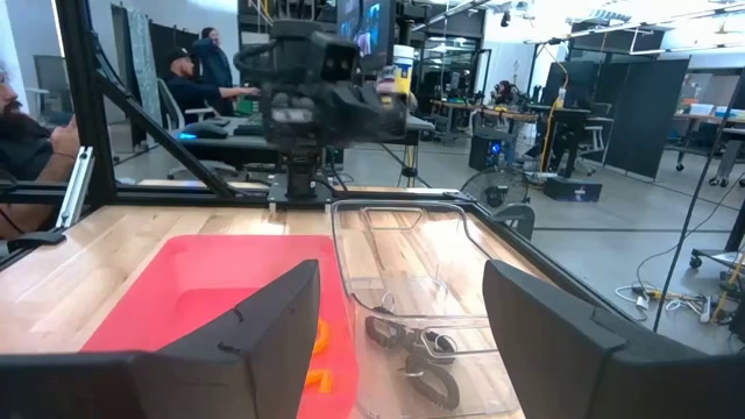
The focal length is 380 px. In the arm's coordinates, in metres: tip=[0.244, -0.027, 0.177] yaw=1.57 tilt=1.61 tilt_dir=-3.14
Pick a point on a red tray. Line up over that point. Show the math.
Red tray: pixel (207, 269)
Spot straight below the gripper: below the image
Offset right in the image ≈ -0.188 m
Offset up in the image ≈ 0.301 m
Image right, in the arm's axes = (cos(yaw), sin(yaw)) = (cos(1.57), sin(1.57)) = (0.001, 1.000)
Image up, in the arm's axes = (-sin(yaw), cos(yaw)) = (-1.000, 0.001)
Move = offset right × image right + offset up × image up = -0.188 × (0.001, 1.000) + 0.301 × (-1.000, 0.001) = (-0.301, -0.188) m
New position = tip + move = (0.244, -0.027) + (-0.301, -0.188) = (-0.057, -0.215) m
Distance to move = √((-0.301)² + (-0.188)²) = 0.355 m
Lined up to begin with (within 0.02 m)? 0.355 ≥ 0.02, so no
